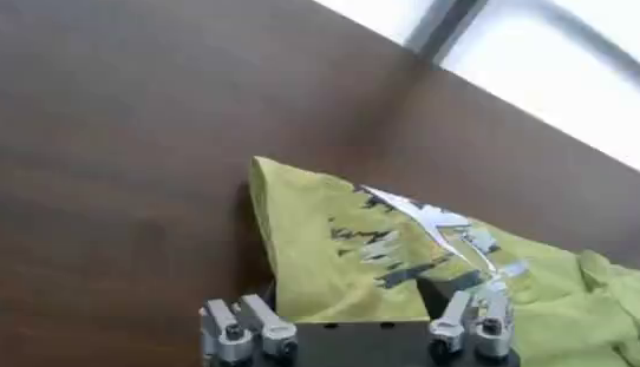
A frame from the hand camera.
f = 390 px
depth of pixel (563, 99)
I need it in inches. Approximately 35.1 inches.
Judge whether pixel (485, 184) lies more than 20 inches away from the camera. no
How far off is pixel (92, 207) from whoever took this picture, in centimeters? It's 20.5 centimeters away.
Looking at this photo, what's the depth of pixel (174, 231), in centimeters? Maybe 21.6 centimeters.
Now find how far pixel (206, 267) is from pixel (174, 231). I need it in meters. Looks like 0.027 meters.
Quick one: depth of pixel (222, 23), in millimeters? Maybe 358 millimeters.
